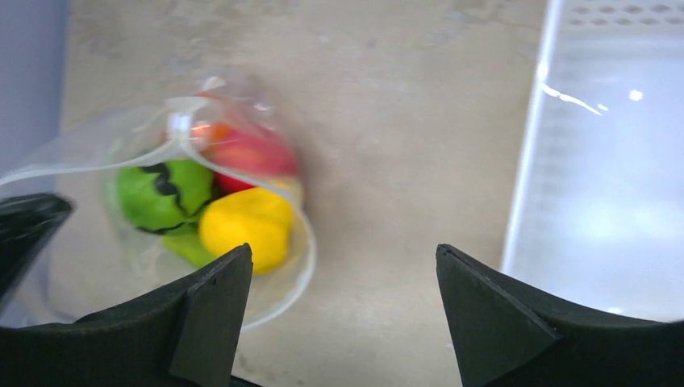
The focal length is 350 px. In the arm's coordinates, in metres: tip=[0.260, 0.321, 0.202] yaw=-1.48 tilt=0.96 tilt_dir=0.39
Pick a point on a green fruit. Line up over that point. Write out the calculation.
Green fruit: at (164, 191)
Going straight down, the gripper lands at: (425, 242)
Gap right in the picture ≈ -0.177 m
Gap up in the picture ≈ 0.041 m
Picture right, in the arm's axes = (cos(yaw), sin(yaw)) = (cos(-1.48), sin(-1.48)) = (0.091, -0.996)
Picture up, in the arm's axes = (-sin(yaw), cos(yaw)) = (0.996, 0.091)
Move = gap right × picture right + gap up × picture up = -0.177 × (0.091, -0.996) + 0.041 × (0.996, 0.091) = (0.025, 0.180) m
New position = tip + move = (0.260, 0.321) + (0.025, 0.180) = (0.285, 0.501) m
Length of the move = √(0.025² + 0.180²) = 0.182 m
Lined up before the move (within 0.02 m)? 0.182 ≥ 0.02, so no
